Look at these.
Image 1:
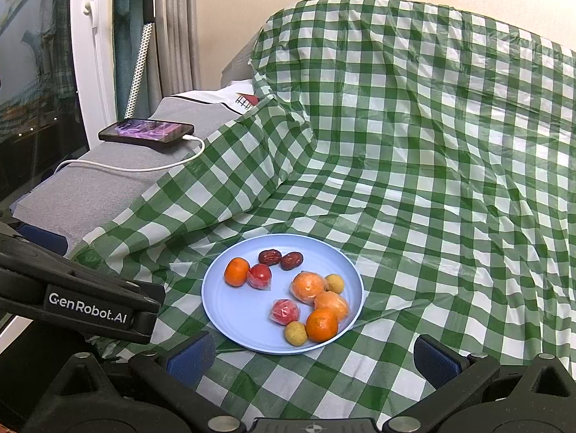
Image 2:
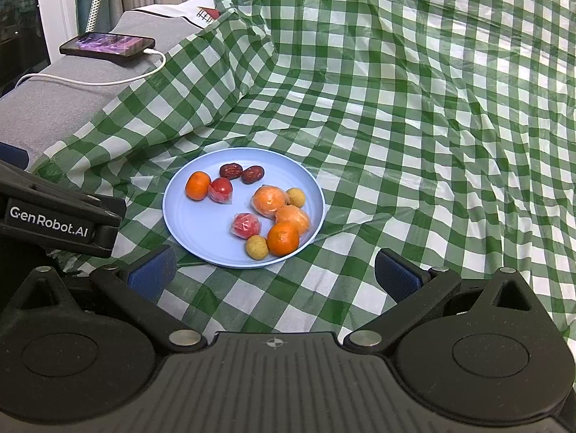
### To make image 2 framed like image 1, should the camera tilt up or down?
up

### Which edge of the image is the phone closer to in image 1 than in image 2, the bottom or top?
bottom

